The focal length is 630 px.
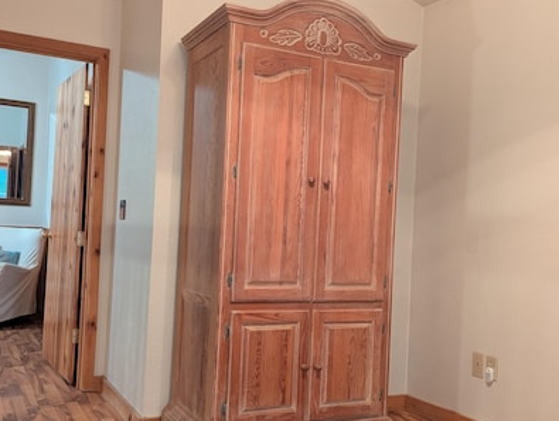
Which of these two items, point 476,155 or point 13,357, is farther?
point 13,357

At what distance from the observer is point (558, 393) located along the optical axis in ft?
8.81

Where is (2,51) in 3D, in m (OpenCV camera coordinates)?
(-2.89, -1.65, 6.68)

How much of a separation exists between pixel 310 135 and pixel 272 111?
7.8 inches

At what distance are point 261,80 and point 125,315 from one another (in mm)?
1506

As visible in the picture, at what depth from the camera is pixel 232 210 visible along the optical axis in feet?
8.39

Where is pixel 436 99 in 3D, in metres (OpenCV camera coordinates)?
(0.89, -0.62, 3.53)

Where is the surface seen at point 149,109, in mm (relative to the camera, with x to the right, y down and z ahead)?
(-648, -500, 3158)

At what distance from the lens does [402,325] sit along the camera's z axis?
3.61 meters

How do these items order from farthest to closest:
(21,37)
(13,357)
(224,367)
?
(13,357) > (21,37) > (224,367)

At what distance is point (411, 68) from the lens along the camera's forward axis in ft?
12.1

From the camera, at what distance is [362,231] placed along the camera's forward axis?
282 cm

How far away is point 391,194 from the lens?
2.89 metres

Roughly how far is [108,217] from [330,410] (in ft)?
5.89

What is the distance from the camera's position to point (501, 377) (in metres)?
2.97

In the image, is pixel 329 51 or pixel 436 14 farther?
pixel 436 14

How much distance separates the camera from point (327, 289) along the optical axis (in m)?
2.74

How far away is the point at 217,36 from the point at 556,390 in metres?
2.13

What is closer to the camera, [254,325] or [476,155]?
[254,325]

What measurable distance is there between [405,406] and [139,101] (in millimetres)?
2261

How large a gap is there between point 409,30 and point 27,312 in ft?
14.5

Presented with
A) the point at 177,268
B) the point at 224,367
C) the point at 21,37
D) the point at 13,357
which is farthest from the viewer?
the point at 13,357

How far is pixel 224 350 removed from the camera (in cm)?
254
